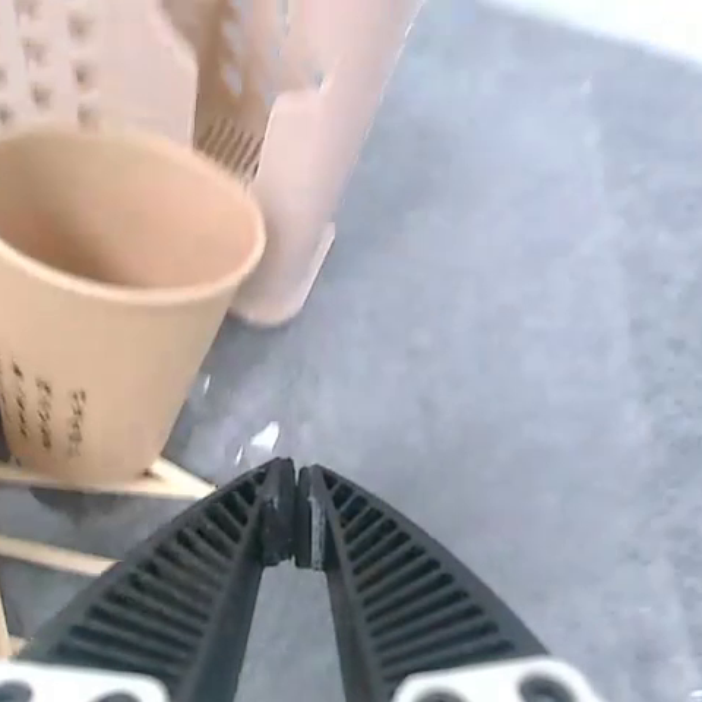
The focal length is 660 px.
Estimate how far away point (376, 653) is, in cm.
8.2
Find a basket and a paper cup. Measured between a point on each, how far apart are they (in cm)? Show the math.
Basket: pixel (132, 59), depth ≈ 18.6 cm
Paper cup: pixel (119, 240), depth ≈ 21.5 cm
Gap in the image plane ≈ 4.8 cm
Depth gap = 21.5 - 18.6 = 2.9 cm
Straight-line distance = √(gap in the image plane² + depth gap²) = √(4.8² + 2.9²) = 5.6 cm
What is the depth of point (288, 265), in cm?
25.0
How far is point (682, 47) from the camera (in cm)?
48.8
